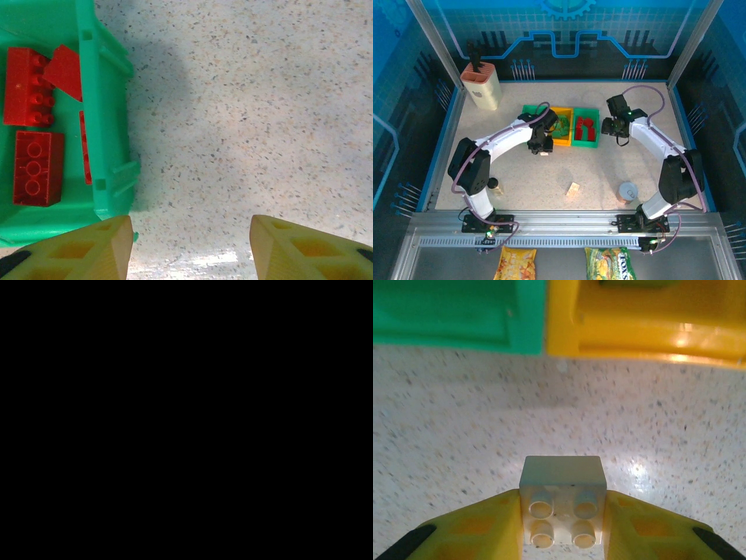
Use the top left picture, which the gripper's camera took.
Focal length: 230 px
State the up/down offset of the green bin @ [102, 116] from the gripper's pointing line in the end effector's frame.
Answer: up 2.5 centimetres
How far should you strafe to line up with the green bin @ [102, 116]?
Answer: left 5.3 centimetres
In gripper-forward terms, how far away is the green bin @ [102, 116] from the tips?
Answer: 6.1 centimetres
